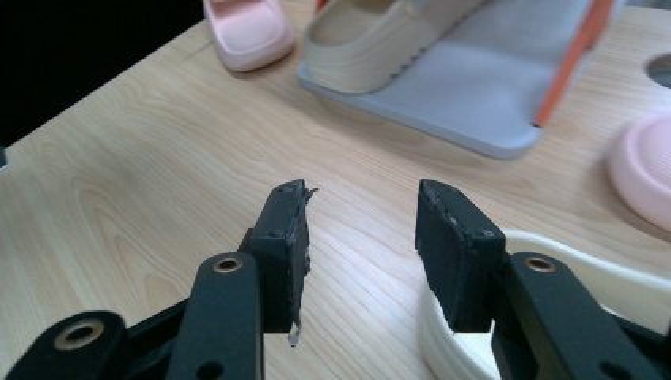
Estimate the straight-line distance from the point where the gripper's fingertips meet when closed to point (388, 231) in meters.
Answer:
0.133

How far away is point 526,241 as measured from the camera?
0.709 ft

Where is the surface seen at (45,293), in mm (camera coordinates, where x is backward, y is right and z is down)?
(-272, -231, 83)

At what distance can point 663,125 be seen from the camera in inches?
8.31

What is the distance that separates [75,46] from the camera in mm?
481

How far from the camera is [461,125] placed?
27.2 cm

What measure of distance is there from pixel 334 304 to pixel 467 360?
82 millimetres

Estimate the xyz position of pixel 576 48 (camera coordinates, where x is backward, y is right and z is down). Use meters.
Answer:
(-0.227, 0.161, -0.094)

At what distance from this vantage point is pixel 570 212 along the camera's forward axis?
0.726 feet

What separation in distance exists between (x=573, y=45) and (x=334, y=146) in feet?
0.608

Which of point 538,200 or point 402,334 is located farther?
point 538,200

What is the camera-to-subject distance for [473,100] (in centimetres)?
28.6

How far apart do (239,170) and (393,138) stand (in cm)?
13.9

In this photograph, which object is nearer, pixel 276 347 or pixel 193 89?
pixel 276 347

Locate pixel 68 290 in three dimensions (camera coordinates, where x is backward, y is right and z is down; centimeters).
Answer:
(-26.9, -21.0, 8.0)

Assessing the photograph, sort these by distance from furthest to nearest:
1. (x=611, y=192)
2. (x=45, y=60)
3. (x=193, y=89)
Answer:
1. (x=45, y=60)
2. (x=193, y=89)
3. (x=611, y=192)

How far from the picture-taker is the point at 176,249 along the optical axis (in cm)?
27.1

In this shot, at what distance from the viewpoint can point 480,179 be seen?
0.251 m

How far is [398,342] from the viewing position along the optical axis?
0.646 ft

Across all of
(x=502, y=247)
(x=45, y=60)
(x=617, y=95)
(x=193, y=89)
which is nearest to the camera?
(x=502, y=247)

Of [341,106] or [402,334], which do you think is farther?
[341,106]

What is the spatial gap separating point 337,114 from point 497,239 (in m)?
0.270

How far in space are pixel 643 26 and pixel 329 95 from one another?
29.2 centimetres

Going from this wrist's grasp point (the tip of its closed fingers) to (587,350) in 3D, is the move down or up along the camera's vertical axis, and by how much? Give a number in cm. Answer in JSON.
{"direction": "down", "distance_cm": 1.7}

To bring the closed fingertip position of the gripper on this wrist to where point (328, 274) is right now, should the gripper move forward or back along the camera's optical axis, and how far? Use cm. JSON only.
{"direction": "forward", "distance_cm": 11.9}

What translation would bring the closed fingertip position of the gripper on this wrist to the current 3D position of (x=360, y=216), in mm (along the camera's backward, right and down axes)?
(-142, 10, 13)

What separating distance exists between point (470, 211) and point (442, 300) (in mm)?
23
